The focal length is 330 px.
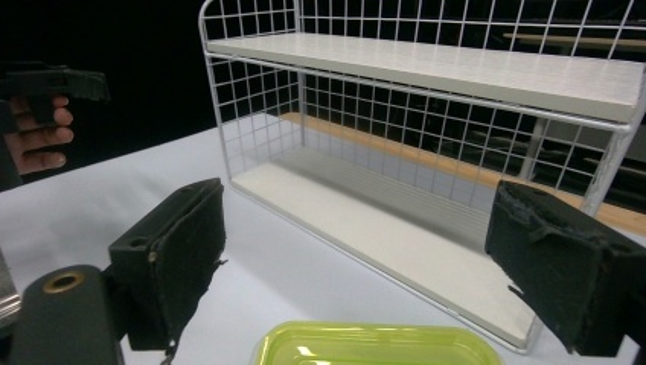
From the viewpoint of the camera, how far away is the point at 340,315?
0.964 ft

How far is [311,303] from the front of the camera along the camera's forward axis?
30.6 cm

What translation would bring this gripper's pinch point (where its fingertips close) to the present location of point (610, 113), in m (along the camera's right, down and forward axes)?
(0.153, -0.045, 0.072)

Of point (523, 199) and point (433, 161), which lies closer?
point (523, 199)

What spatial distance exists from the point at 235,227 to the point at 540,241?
37.3 cm

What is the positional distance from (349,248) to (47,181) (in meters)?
0.481

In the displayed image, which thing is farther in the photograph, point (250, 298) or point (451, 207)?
point (451, 207)

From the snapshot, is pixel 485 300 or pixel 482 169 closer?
pixel 485 300

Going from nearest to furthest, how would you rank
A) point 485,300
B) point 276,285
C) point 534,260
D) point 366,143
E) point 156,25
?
point 534,260
point 485,300
point 276,285
point 366,143
point 156,25

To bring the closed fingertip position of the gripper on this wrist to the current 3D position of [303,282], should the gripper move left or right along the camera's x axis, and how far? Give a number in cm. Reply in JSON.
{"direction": "left", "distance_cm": 2.7}

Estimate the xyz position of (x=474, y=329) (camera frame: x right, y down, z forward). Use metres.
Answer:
(0.128, 0.124, 0.277)

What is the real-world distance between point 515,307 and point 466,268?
0.175ft

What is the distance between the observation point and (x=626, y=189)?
1.421 ft

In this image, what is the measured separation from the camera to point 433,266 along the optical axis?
323 millimetres

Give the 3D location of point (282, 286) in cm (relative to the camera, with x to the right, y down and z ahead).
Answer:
(-3.9, 10.2, 32.3)

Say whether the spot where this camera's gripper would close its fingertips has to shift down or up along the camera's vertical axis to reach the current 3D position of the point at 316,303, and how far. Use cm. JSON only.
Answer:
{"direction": "down", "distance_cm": 10.6}

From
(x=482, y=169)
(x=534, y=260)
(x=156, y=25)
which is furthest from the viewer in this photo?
(x=156, y=25)

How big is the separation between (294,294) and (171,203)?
256 mm

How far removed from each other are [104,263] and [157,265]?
0.359 m

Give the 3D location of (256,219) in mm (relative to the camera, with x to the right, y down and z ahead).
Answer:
(-83, 48, 420)

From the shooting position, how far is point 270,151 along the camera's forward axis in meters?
0.582

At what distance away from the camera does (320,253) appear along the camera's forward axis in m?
0.365

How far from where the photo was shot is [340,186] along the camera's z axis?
0.460 meters

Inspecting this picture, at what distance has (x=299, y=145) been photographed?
0.585m

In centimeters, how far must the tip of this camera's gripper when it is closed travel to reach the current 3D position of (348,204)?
31.0

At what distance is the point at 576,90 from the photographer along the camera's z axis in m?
0.208

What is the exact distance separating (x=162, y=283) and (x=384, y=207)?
0.367 metres
